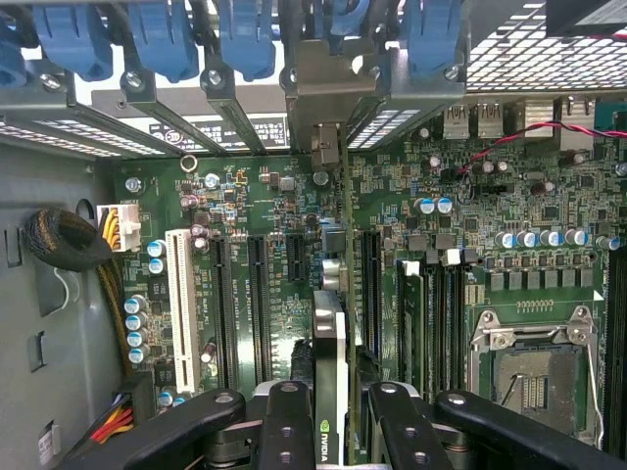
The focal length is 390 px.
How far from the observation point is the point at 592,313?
22.3cm

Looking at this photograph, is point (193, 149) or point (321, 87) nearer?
point (321, 87)

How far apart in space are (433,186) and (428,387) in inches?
4.52

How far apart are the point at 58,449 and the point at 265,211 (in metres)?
0.14

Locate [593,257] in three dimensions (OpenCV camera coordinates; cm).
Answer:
(16.2, 1.0, 22.0)

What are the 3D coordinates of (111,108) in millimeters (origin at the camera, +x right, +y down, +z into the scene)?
(-60, -39, 113)

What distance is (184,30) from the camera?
0.282ft

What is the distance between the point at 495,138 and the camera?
0.20 metres

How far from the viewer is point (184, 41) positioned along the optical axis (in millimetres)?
86

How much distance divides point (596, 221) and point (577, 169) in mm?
32

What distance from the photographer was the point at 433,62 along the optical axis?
92mm

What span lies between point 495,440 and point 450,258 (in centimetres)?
12.2

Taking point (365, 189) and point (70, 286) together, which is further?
point (365, 189)

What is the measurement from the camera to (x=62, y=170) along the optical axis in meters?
0.17

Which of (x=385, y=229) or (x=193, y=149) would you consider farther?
(x=385, y=229)

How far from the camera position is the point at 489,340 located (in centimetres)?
22.0

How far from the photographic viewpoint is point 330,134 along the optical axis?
0.452 feet
